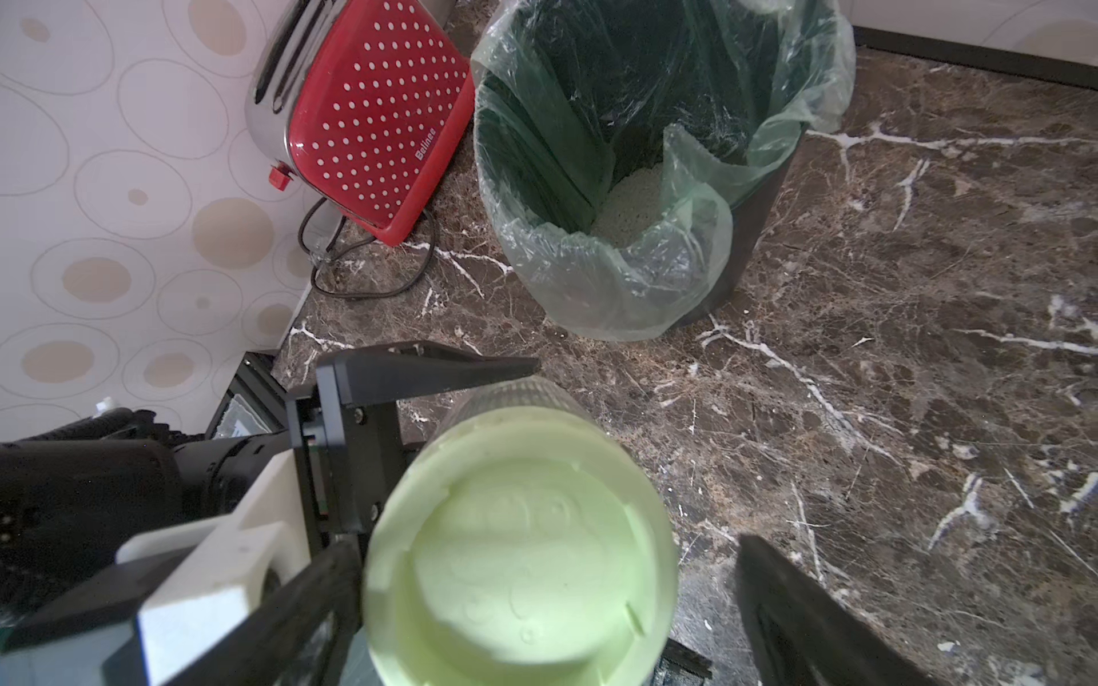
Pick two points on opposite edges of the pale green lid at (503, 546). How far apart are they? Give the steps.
True size ≈ 7.2 cm
Endpoints: (369, 546), (673, 546)
Size in the image = 673 - 369 = 304 px
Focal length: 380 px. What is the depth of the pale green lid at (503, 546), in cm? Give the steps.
Depth = focal length × true size / size in the image = 380 × 7.2 / 304 = 9.0 cm
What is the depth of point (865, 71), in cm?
39.8
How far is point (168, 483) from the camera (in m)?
0.163
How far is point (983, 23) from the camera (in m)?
0.369
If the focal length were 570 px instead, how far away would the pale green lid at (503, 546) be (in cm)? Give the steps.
Depth = focal length × true size / size in the image = 570 × 7.2 / 304 = 13.5 cm
